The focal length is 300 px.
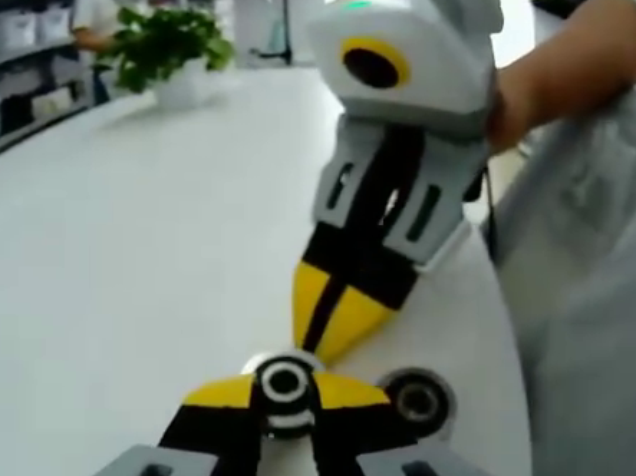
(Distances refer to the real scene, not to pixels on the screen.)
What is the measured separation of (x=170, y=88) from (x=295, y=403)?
75.6cm

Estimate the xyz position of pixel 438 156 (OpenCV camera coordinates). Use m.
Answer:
(0.055, -0.035, 0.126)

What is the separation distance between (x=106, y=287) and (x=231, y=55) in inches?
28.76

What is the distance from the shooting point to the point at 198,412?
0.072 meters

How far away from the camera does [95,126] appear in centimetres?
60.4

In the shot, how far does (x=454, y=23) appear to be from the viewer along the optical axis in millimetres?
84

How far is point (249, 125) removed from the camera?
508 mm

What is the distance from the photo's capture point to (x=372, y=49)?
0.302 feet

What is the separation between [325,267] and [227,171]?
9.51 inches

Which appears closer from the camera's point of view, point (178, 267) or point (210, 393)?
point (210, 393)

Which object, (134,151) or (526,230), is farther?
(134,151)

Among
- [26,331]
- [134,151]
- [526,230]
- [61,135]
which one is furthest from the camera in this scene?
[61,135]

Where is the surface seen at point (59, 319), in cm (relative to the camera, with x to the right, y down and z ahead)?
(-17.5, 5.8, 14.9)

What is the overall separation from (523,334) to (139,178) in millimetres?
430

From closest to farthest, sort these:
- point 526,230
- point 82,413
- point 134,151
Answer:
point 82,413 < point 526,230 < point 134,151

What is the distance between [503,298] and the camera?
0.191 metres

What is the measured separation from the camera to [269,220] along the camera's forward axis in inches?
10.17

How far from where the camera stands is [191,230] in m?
0.242

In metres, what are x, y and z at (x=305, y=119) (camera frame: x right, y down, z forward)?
(-0.020, -0.222, 0.542)

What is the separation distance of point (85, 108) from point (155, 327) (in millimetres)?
2693

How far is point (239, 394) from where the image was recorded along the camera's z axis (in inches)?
3.44

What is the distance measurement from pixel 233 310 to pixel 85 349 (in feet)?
0.325
